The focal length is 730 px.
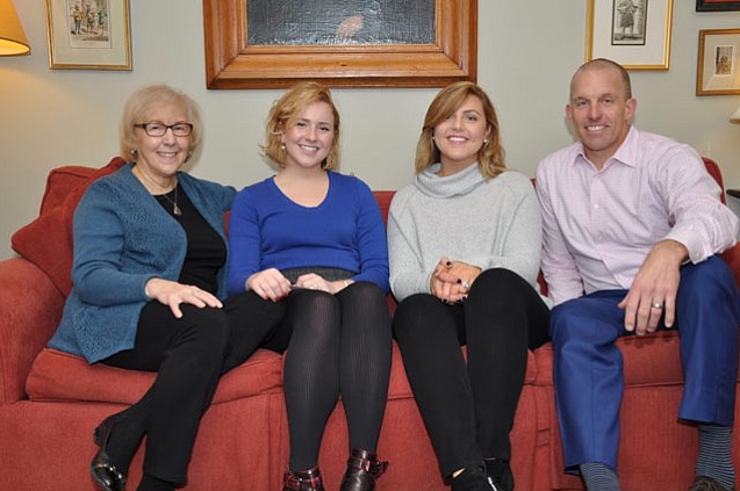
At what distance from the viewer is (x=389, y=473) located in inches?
70.6

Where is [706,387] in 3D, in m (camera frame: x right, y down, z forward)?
(0.76, 0.32, 1.64)

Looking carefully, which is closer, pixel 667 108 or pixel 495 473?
pixel 495 473

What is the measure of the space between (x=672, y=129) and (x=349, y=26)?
4.16 feet

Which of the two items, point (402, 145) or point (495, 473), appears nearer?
point (495, 473)

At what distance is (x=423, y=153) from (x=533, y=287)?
564 millimetres

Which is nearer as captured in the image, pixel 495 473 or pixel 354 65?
pixel 495 473

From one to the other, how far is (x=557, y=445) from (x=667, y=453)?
0.90 ft

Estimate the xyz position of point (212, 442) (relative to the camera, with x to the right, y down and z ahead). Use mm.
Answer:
(-375, 469, 1744)

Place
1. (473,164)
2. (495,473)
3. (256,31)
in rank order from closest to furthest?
(495,473), (473,164), (256,31)

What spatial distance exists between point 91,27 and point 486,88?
4.73ft

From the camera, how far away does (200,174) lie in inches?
108

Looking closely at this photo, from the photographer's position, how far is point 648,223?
206cm

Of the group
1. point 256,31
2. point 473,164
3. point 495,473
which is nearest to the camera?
point 495,473

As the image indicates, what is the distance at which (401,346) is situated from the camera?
178 cm

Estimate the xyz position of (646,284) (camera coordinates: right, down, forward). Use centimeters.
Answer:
(63, 9, 167)

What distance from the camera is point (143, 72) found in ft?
8.77

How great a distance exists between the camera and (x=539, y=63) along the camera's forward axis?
270 cm

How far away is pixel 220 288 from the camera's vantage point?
207 cm

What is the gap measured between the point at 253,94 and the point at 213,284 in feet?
2.98

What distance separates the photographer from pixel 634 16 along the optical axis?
8.74ft

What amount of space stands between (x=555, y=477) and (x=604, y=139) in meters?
0.94

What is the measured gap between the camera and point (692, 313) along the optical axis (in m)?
1.69
